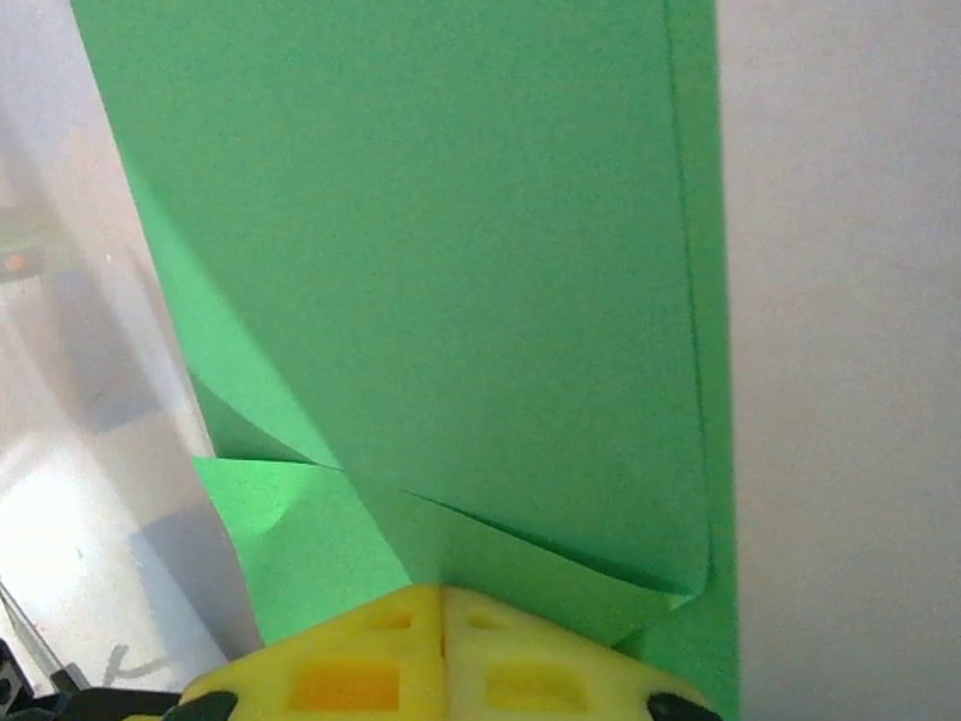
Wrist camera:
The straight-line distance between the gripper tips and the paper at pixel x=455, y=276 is 5 cm.
